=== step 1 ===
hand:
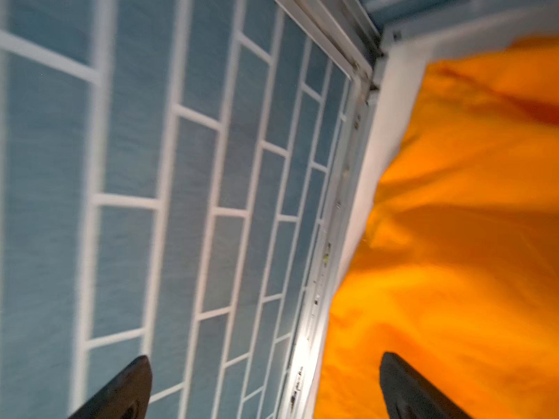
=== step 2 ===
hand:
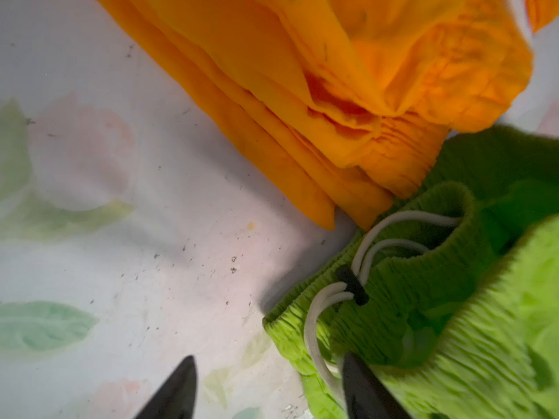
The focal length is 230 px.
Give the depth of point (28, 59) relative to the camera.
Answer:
approximately 3.5 in
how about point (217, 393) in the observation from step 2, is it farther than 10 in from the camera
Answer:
no
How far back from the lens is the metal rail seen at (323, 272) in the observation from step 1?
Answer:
approximately 13.0 in
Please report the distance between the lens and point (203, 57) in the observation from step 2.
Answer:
approximately 4.3 in
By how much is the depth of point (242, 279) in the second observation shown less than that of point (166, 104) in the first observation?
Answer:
1.5 in
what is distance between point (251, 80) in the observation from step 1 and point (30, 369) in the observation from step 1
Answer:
approximately 10.1 in
